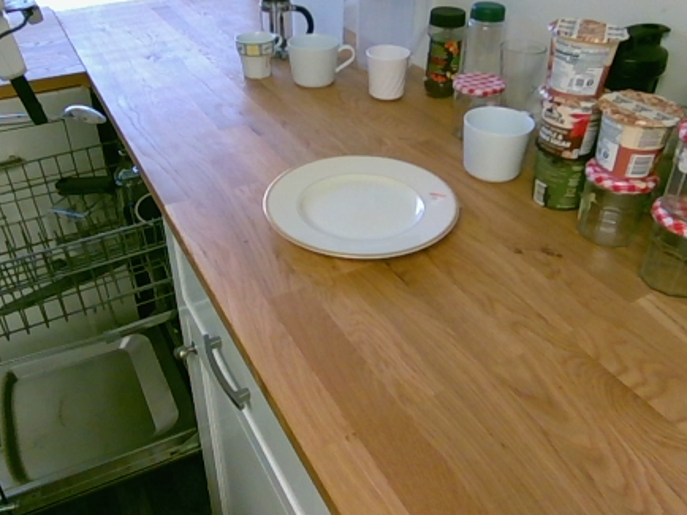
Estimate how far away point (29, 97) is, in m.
0.912
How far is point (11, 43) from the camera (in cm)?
79.6
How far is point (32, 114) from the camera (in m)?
0.929
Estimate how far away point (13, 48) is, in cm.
79.9
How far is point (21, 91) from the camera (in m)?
0.900
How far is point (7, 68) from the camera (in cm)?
80.4
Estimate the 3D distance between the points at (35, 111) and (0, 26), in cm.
16.9
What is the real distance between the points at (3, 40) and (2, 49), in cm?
1.2
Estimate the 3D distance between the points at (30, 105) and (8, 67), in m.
0.122
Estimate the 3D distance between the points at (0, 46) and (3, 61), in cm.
1.8
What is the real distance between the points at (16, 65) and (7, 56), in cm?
1.6
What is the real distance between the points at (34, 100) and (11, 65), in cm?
11.8
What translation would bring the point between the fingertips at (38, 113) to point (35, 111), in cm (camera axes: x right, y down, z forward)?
0.2, 0.0, -1.4
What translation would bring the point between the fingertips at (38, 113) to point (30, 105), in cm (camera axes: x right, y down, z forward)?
-0.1, -0.8, -2.3
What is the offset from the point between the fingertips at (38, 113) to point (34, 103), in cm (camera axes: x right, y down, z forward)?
0.3, -1.1, -2.2
